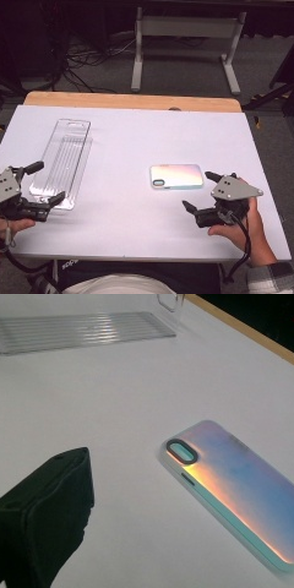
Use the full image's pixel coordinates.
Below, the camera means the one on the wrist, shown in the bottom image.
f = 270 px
**Question:** depth from camera for pixel (269,534)
[millimeters] Number only.
**Answer:** 186

**Question:** depth from camera for the iridescent phone case at (244,489)
[millimeters] Number only.
**Answer:** 211

**Question:** depth from camera for pixel (156,418)
[millimeters] Number only.
**Answer:** 281

**Question:** depth from camera for pixel (91,401)
[millimeters] Number only.
**Answer:** 288

